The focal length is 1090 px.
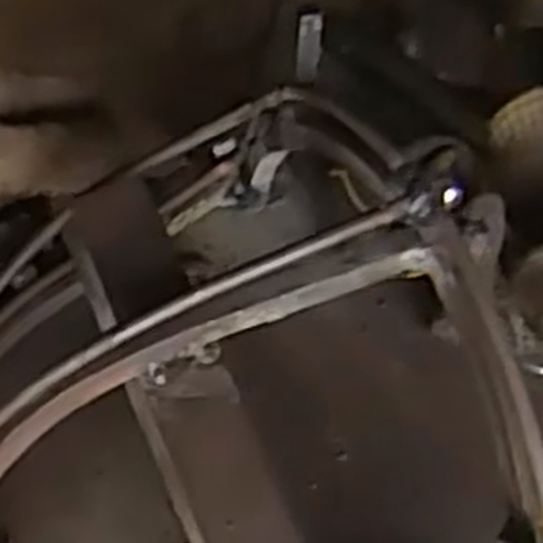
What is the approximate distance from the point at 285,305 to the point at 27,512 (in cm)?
14.1

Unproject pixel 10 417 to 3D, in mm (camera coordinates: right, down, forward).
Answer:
(-79, 44, 321)

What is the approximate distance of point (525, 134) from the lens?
1.526 ft

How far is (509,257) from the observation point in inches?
16.01

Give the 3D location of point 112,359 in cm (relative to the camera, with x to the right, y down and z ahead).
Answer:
(-4.7, 2.6, 31.6)

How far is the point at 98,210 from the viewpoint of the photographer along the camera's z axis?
36.9cm

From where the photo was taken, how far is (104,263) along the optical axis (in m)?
0.37

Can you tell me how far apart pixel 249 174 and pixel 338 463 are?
4.97 inches

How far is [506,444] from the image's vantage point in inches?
12.37

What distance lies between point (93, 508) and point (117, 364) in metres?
0.10

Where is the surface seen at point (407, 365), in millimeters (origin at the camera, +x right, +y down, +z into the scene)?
(54, 38, 436)

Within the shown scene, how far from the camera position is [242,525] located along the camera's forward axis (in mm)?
296

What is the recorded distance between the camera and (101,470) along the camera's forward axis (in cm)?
40.3

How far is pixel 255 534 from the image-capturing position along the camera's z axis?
0.29 m

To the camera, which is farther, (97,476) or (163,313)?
(97,476)

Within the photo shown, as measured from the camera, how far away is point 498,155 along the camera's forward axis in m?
0.47

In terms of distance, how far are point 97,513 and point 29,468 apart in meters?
0.03

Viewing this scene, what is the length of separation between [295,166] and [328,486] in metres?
0.14

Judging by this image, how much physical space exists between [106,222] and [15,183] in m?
0.05
